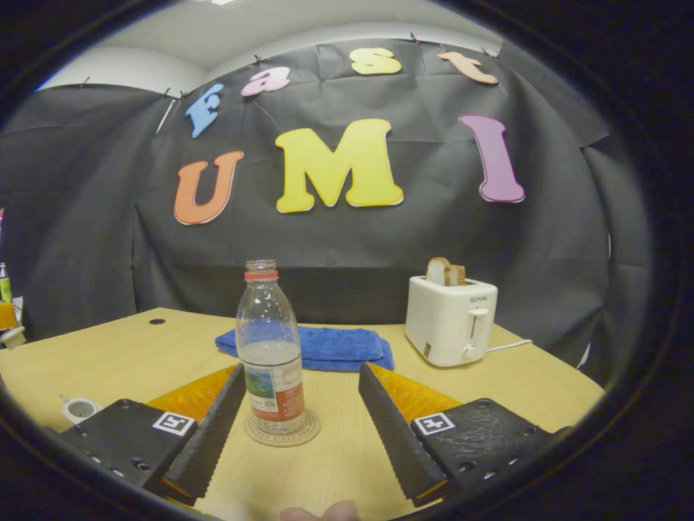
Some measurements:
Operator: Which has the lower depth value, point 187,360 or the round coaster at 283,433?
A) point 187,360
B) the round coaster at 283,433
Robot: B
